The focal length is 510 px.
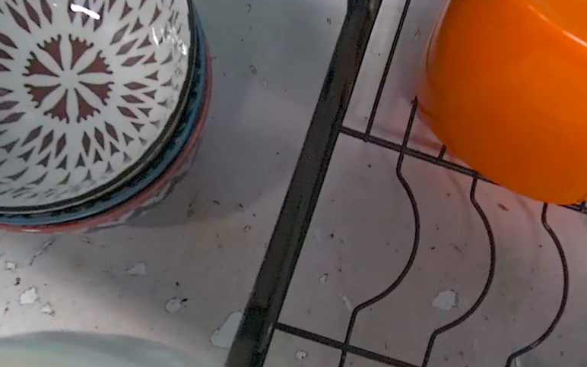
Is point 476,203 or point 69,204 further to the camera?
point 476,203

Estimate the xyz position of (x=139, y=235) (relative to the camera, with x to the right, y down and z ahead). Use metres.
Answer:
(-0.071, 0.026, 0.260)

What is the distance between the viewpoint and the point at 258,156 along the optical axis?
0.270 meters

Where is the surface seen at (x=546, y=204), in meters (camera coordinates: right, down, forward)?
(0.128, 0.010, 0.244)

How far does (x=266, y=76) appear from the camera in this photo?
0.286 m

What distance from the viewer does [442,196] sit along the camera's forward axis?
0.252 metres

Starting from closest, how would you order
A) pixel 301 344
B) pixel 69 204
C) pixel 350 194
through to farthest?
pixel 69 204
pixel 301 344
pixel 350 194

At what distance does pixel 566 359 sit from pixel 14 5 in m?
0.274

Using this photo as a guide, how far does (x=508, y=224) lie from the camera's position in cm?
24.3

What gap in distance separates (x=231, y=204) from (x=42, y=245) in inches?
3.48

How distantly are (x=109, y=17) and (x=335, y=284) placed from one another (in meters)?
0.141

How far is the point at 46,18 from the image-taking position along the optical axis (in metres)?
0.243

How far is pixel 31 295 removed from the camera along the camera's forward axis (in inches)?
9.98

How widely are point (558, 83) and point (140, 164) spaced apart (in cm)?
14.8

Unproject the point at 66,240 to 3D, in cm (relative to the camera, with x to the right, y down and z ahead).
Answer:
(-10.4, 2.8, 26.2)

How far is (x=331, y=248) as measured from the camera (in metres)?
0.249

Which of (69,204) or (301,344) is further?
(301,344)

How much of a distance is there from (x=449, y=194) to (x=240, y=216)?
104 mm

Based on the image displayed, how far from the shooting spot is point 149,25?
0.234m

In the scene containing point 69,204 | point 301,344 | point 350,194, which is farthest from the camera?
point 350,194

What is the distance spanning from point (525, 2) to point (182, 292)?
0.182m

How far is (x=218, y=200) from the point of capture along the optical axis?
0.865ft
